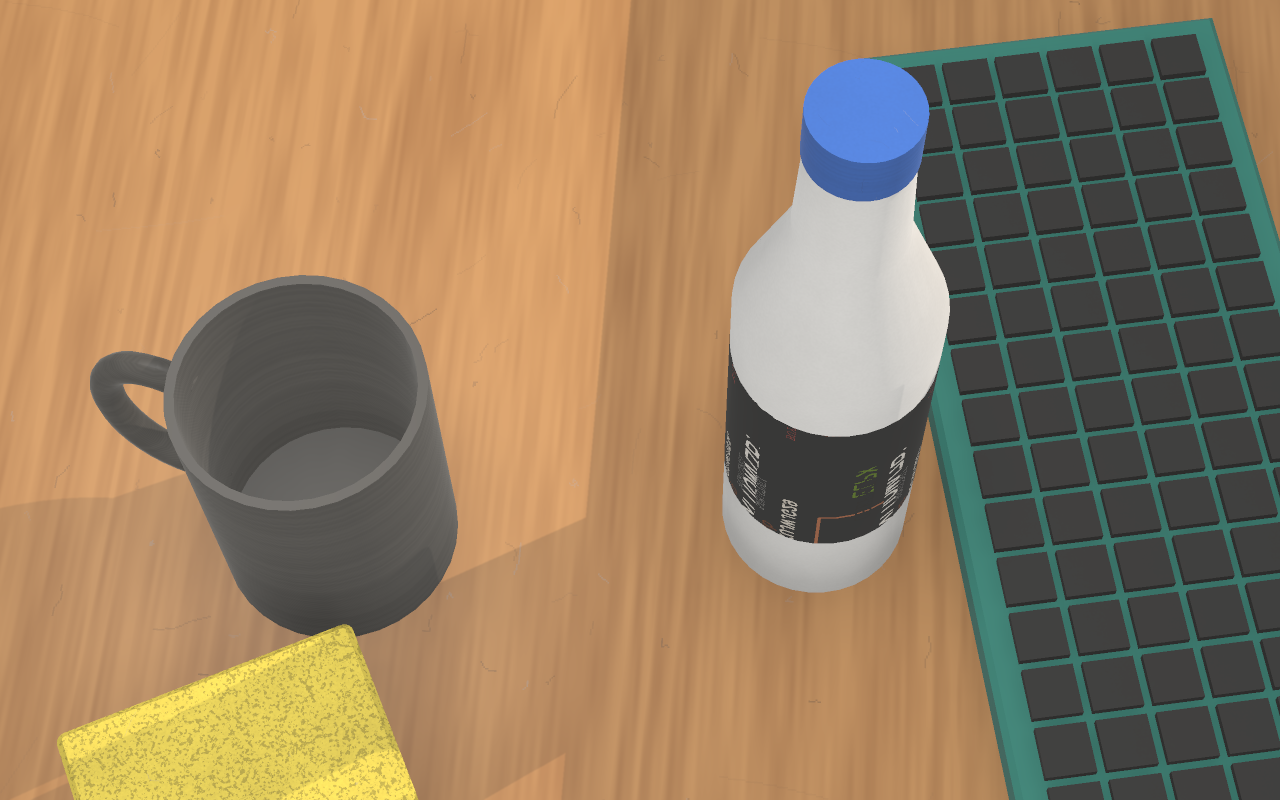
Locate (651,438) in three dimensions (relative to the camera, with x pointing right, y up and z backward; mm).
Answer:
(4, -13, -754)

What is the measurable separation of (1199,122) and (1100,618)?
0.195 meters

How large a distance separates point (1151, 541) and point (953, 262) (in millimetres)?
118

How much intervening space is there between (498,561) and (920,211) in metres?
0.189

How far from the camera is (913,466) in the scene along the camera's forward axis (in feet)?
2.231

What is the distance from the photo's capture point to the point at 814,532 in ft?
2.248

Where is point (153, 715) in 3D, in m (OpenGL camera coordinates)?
(-0.145, -0.094, -0.671)

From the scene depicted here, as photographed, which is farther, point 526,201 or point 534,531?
point 526,201

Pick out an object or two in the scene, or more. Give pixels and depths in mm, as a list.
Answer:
- bottle [835, 342]: 592 mm

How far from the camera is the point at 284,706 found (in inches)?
26.46

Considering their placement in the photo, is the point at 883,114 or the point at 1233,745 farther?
the point at 1233,745

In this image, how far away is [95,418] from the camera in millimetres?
761

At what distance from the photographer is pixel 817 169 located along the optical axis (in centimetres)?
54.1

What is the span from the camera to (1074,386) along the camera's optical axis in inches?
29.34

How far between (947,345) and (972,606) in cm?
9.2

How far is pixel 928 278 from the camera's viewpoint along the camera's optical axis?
597mm

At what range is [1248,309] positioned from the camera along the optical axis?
758 millimetres

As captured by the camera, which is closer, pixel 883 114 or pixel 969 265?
pixel 883 114
